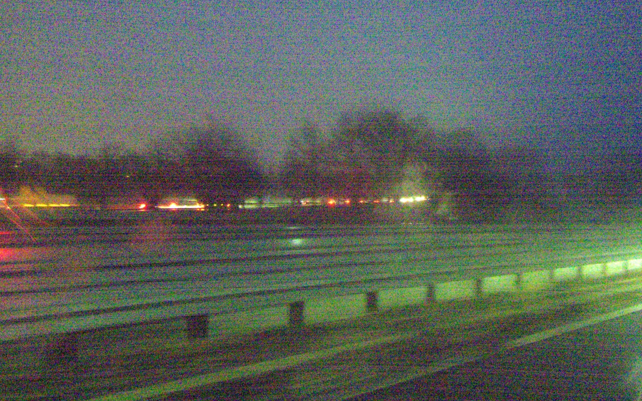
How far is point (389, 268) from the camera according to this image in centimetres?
424

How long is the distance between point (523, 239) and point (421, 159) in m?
30.2

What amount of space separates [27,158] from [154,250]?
68.6m

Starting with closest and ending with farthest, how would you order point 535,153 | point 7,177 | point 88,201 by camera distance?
1. point 88,201
2. point 535,153
3. point 7,177

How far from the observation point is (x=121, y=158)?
5506 cm

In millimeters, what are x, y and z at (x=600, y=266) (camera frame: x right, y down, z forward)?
(6407, 1467, 8285)

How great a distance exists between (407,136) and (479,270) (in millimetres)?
34174

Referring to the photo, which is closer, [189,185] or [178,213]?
[178,213]

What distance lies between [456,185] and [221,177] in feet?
87.4

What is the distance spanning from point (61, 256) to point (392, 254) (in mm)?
3143

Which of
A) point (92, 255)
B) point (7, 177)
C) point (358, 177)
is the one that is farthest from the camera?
point (7, 177)

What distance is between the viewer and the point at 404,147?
34.2 m

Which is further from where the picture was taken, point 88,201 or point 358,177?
point 358,177

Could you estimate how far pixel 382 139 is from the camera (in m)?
32.7

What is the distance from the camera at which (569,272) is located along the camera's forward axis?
24.6 feet

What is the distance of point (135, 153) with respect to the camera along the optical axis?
175ft

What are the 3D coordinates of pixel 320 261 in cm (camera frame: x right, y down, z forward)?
(-1, 61, 378)

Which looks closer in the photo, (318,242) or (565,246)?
(318,242)

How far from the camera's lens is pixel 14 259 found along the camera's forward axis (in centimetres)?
255

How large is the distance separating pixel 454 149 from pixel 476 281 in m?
35.0

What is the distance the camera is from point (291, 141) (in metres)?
48.0

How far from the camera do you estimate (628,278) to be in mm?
7338

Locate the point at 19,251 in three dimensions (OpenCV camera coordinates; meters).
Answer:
(-2.06, 0.33, 2.57)
